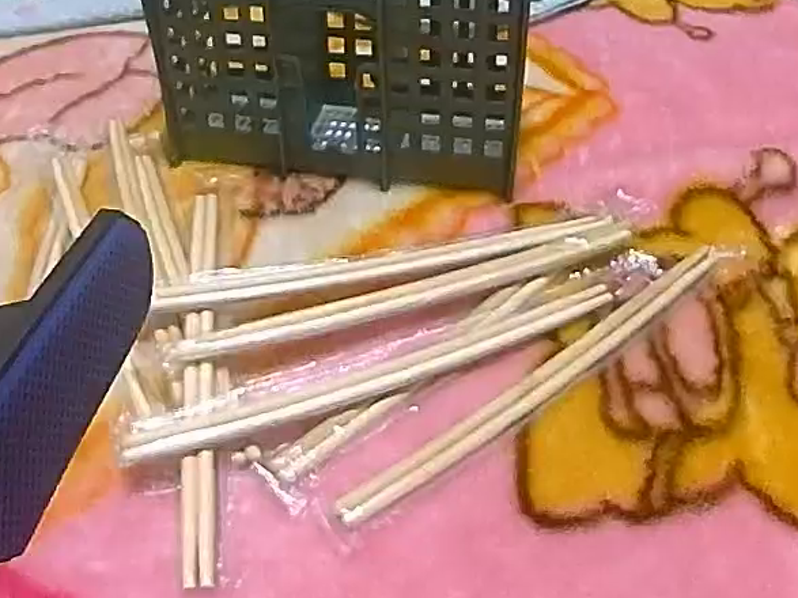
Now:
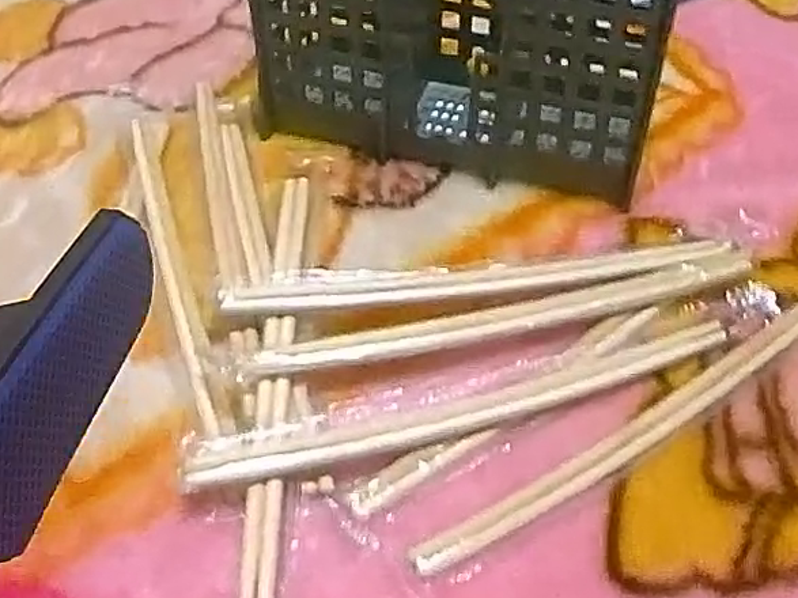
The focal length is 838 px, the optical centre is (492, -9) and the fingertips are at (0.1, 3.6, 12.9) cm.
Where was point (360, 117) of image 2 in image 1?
[260, 138]
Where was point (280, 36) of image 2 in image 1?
[181, 69]
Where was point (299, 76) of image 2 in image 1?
[202, 105]
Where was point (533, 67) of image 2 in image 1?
[412, 76]
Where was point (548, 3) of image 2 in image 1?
[419, 15]
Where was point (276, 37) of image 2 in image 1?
[178, 70]
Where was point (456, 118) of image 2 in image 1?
[349, 135]
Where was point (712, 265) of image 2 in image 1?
[594, 237]
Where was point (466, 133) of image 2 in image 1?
[359, 146]
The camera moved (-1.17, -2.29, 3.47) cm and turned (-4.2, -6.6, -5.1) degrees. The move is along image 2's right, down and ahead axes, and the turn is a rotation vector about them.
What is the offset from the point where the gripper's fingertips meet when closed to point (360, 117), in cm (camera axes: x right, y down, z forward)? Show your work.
In image 1: (260, 138)
Lens distortion: small
Corrected for the turn = (260, 138) rotated by (4.2, 6.6, 5.1) degrees = (354, 56)
Shift in y = 56 - 117 = -61 px
Pixels from centre = 56 - (-9) = 65 px
Depth = (focal length * move down - pixels from centre * move ahead) / shift = (838 * (-2.29) - 65 * 3.47) / (-61) = (-1919.02 - 225.55) / (-61) = -2144.57 / (-61) = 35.2 cm
Right of the camera = (x - centre x) * depth / focal length = (360 - 492) * 35.2 / 838 = -5.5 cm
Down from the camera = (y - centre y) * depth / focal length = (117 - (-9)) * 35.2 / 838 = 5.3 cm
From the fingertips = (right, down, depth) - fingertips = (-5.5, 5.3, 35.2) - (0.1, 3.6, 12.9) = (-5.6, 1.7, 22.3) cm
Between the fingers? no
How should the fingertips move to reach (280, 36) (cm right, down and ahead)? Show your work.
In image 1: (181, 69)
Lens distortion: noticeable, but triangulation still works here
Corrected for the turn = (181, 69) rotated by (4.2, 6.6, 5.1) degrees = (285, -17)
Shift in y = -17 - 36 = -53 px
Pixels from centre = -17 - (-9) = -8 px
Depth = (focal length * move down - pixels from centre * move ahead) / shift = (838 * (-2.29) - (-8) * 3.47) / (-53) = (-1919.02 - (-27.76)) / (-53) = -1891.26 / (-53) = 35.7 cm
Right of the camera ~ -9.3 cm
Down from the camera ~ 1.9 cm
From the fingertips = (right, down, depth) - fingertips = (-9.3, 1.9, 35.7) - (0.1, 3.6, 12.9) = (-9.4, -1.7, 22.8) cm
Between the fingers? no
